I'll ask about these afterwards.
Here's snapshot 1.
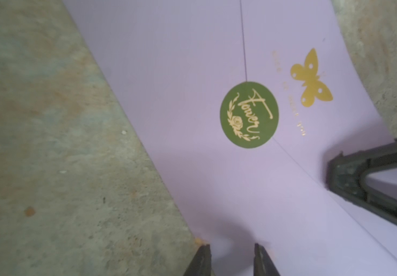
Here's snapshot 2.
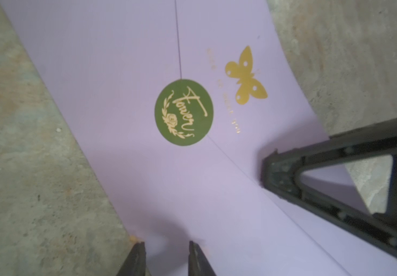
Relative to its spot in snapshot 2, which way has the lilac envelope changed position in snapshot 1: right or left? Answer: right
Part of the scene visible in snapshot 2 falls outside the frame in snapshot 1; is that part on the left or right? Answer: right
